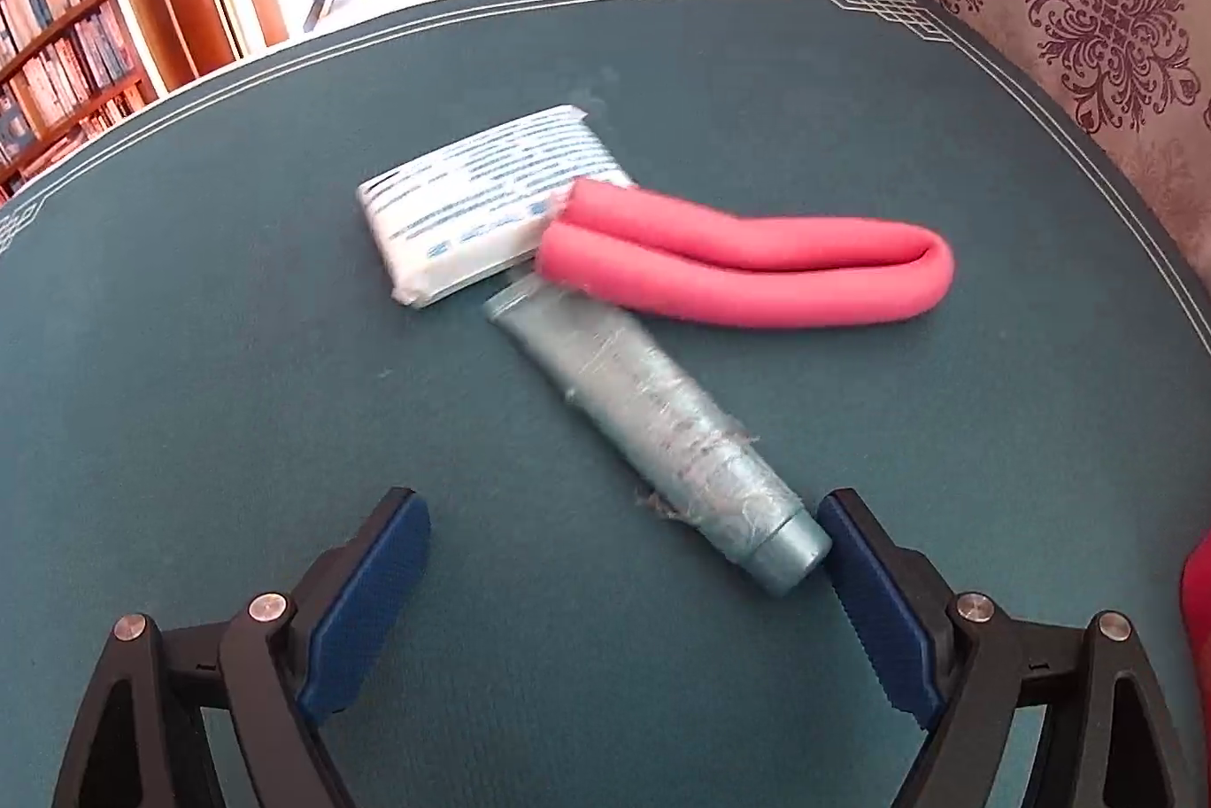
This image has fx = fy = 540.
If you index the photo as a matrix with rows counted from the top, does the white tissue pack at [481, 205] sit in a later row than the silvery-blue tube at [653, 422]? Answer: no
If the folded pink foam roll at [755, 262] and the white tissue pack at [481, 205] swapped places, which one would move leftward in the picture, the white tissue pack at [481, 205] or the folded pink foam roll at [755, 262]? Answer: the folded pink foam roll
To pan the camera from the folded pink foam roll at [755, 262] toward the white tissue pack at [481, 205], which way should it turn, right or left? Answer: left
